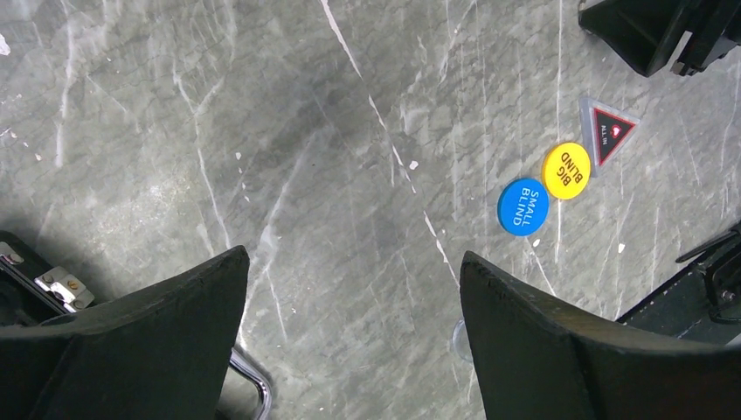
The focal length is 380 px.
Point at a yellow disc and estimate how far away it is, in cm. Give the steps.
Pixel: (566, 169)
Endpoints: (565, 142), (565, 199)
Span in the image = 199 − 142 = 57 px
Physical span ≈ 5.1 cm
Distance from the camera = focal length × physical span / span in the image = 380 × 5.1 / 57 = 34.0 cm
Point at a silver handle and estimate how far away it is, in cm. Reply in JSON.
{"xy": [264, 389], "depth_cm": 27.6}
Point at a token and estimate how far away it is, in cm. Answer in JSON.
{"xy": [608, 132], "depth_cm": 33.2}
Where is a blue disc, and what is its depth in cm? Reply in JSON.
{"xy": [523, 206], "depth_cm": 32.3}
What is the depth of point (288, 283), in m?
0.278
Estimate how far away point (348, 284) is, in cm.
29.2
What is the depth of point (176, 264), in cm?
25.2
